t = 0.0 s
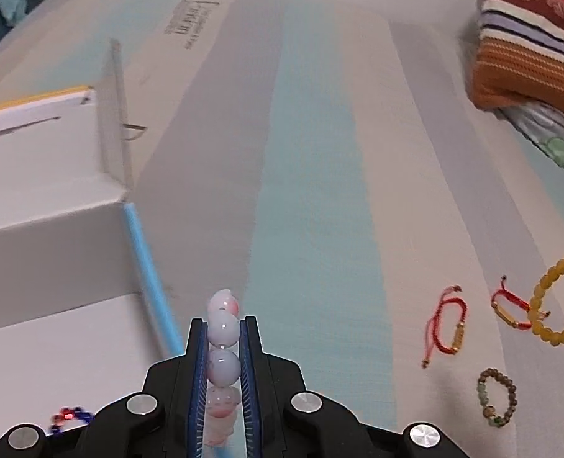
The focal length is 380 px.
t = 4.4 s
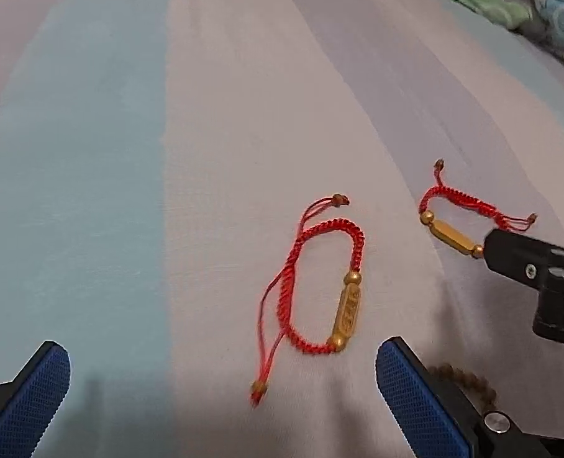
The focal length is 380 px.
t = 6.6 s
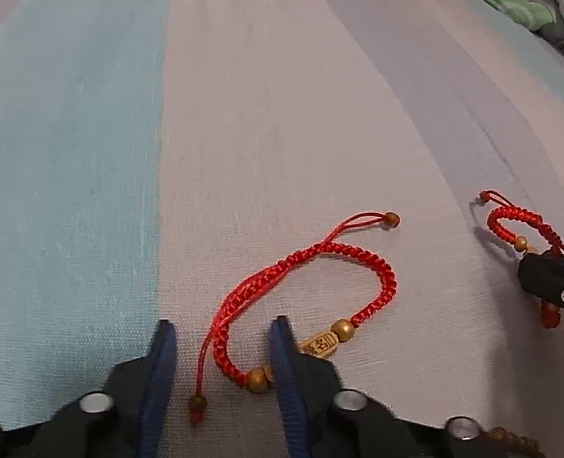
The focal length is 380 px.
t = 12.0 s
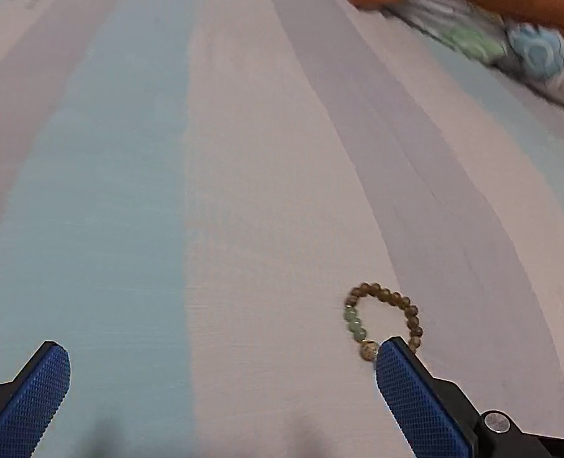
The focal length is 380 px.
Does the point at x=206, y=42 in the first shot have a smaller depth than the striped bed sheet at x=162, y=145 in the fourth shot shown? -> no
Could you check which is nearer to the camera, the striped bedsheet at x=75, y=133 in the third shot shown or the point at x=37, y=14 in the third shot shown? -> the striped bedsheet at x=75, y=133 in the third shot shown
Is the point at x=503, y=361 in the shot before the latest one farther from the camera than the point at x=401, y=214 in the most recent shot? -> no
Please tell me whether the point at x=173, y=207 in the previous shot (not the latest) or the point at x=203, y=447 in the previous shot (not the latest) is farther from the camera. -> the point at x=173, y=207 in the previous shot (not the latest)
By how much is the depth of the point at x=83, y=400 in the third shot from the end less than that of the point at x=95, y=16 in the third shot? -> 101 millimeters
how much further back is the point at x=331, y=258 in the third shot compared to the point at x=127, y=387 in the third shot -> ~74 millimeters
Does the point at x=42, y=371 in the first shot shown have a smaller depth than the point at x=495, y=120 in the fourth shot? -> yes
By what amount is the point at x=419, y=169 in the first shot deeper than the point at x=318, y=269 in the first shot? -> ~176 millimeters
